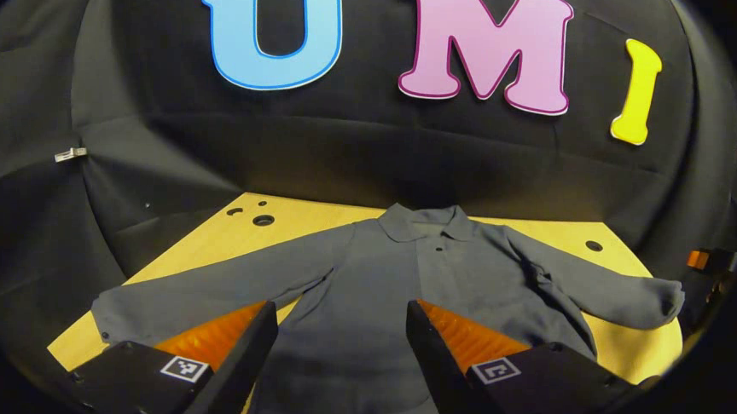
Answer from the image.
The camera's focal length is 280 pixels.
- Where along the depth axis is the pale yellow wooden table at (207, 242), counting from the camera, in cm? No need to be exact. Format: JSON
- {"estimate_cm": 53}
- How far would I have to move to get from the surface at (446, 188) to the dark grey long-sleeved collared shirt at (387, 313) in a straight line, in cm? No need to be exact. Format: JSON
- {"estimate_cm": 35}
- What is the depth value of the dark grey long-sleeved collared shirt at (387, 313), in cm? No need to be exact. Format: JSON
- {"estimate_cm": 37}
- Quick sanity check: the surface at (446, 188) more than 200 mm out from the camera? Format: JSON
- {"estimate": true}
